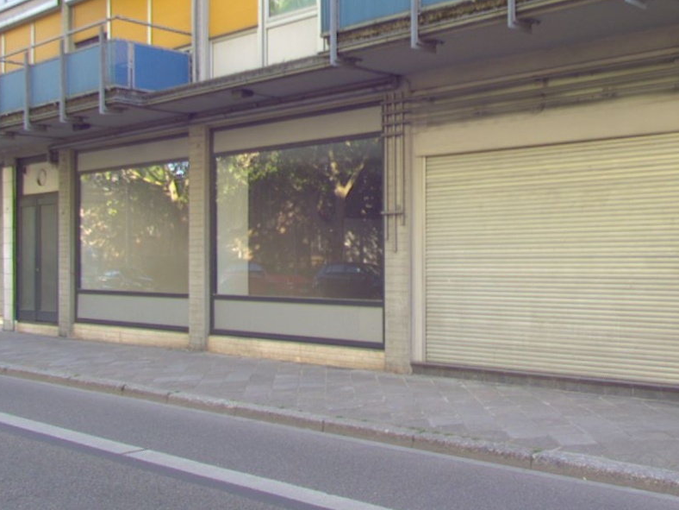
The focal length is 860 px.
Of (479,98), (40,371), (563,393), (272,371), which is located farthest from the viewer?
(40,371)

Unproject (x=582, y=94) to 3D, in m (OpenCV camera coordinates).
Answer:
(2.51, -1.60, 8.73)

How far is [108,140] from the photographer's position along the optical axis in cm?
1479

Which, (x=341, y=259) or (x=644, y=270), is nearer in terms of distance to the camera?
(x=644, y=270)

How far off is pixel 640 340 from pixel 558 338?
893 millimetres

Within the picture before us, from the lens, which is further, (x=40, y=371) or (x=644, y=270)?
(x=40, y=371)

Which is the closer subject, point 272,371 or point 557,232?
point 557,232

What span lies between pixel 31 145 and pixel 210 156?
519 centimetres

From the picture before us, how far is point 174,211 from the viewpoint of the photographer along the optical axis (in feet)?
57.6

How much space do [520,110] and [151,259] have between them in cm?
978

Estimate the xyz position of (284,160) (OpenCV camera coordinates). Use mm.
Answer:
(-844, -1450, 13555)

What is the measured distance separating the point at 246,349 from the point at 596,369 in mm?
5503

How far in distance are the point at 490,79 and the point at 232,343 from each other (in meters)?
5.58

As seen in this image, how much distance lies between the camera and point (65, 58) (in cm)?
1607

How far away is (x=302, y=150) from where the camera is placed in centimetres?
1239

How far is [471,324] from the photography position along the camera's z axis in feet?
32.5

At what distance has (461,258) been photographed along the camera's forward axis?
1001 cm

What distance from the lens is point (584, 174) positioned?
886cm

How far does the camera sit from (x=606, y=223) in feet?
28.7

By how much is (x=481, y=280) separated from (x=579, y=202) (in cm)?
147

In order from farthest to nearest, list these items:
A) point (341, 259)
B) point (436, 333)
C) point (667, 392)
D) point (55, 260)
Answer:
point (341, 259), point (55, 260), point (436, 333), point (667, 392)

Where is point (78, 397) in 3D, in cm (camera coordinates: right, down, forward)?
(-314, 167, 1053)

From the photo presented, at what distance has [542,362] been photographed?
9.27 m
